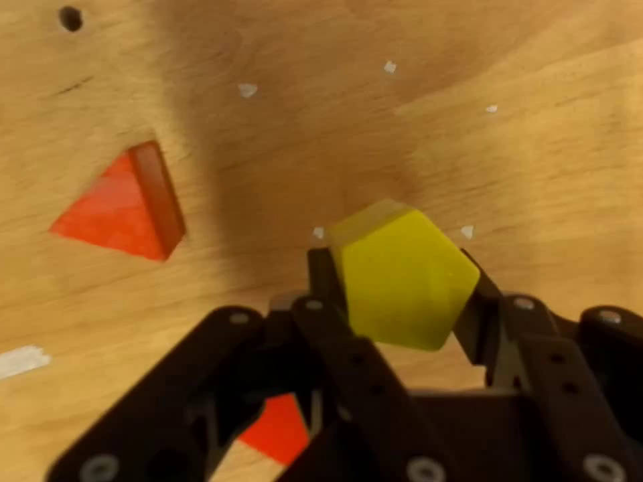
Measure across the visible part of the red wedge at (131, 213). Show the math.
Real size ~ 4.3 cm
Opposite edges: (96, 179), (171, 252)
Size in pixels = sqrt((171 - 96)**2 + (252 - 179)**2) = 105 px
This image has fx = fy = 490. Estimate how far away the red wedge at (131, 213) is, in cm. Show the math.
Distance from the camera = focal length * real size / size in pixels = 490 * 4.3 / 105 = 20.1 cm
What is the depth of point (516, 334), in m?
0.110
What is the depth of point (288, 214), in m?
0.250
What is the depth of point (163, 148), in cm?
23.7
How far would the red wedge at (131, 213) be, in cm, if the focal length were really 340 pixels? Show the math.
Distance from the camera = focal length * real size / size in pixels = 340 * 4.3 / 105 = 13.9 cm
